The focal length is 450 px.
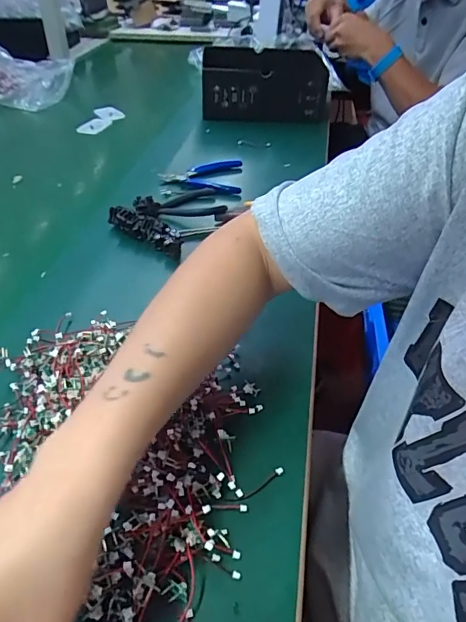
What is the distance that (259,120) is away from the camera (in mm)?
882

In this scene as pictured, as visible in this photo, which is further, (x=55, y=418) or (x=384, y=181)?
(x=55, y=418)

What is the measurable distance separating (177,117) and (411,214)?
2.586ft

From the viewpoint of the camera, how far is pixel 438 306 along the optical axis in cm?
29.1

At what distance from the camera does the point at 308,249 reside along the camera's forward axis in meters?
0.302

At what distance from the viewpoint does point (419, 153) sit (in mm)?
242

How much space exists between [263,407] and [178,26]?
4.966ft

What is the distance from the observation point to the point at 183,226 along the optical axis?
592 millimetres

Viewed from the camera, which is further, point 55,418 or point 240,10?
point 240,10

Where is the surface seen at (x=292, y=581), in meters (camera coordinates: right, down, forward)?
(0.037, 0.170, 0.285)

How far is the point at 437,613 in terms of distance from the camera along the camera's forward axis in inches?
10.59

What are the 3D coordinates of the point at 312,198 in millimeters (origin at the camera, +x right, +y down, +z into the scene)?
(52, -73, 295)

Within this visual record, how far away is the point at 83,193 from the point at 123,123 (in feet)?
0.574

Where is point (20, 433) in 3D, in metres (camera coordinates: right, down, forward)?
(-0.156, 0.090, 0.333)

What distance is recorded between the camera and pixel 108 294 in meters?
0.546

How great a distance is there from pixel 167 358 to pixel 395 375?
194mm

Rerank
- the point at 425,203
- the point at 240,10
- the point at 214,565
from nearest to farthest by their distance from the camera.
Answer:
the point at 425,203 → the point at 214,565 → the point at 240,10

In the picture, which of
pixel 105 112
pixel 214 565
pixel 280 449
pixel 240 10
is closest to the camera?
pixel 214 565

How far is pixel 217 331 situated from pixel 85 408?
10.1 cm

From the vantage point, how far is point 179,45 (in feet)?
4.833

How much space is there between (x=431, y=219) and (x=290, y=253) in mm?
92

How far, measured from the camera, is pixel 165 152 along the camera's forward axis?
3.267ft

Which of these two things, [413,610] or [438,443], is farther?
[413,610]
